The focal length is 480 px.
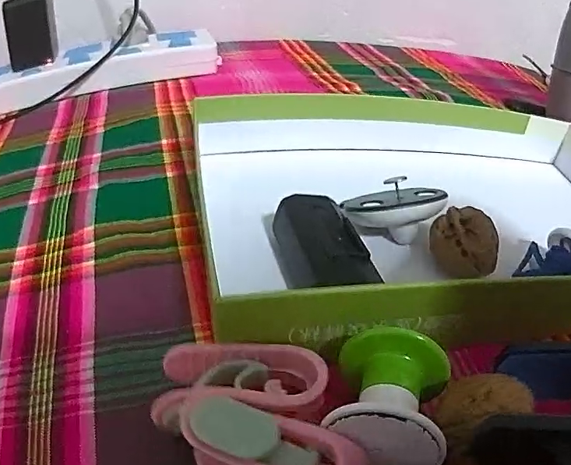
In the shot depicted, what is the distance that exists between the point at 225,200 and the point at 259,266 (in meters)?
0.050

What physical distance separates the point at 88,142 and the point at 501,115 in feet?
0.826

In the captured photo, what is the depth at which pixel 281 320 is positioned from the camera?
5.29 inches

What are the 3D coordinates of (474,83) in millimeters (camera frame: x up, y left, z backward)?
(160, -184, -446)

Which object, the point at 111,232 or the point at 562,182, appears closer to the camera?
the point at 111,232

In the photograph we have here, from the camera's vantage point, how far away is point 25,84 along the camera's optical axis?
1.096 ft

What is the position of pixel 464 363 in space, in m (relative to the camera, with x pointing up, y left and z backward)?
(-0.044, -0.064, -0.157)

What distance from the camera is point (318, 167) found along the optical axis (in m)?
0.254

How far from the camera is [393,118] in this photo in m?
0.261

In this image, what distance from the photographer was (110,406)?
13.6 cm

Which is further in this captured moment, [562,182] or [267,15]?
[267,15]

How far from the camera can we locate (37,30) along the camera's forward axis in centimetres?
33.3

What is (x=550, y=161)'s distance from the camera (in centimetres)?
29.8

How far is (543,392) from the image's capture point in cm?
12.3

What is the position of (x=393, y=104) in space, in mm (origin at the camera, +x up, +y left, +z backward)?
(73, -58, -256)

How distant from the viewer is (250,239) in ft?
0.662

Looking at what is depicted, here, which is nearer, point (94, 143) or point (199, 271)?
point (199, 271)

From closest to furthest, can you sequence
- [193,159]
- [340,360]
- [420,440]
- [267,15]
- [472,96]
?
[420,440], [340,360], [193,159], [472,96], [267,15]

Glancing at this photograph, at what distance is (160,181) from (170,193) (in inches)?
0.58

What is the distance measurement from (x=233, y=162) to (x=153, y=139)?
0.063m

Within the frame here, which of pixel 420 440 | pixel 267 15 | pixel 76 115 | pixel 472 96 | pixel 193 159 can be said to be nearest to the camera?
pixel 420 440

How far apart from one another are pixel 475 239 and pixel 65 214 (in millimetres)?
184

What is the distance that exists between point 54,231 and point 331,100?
0.152m
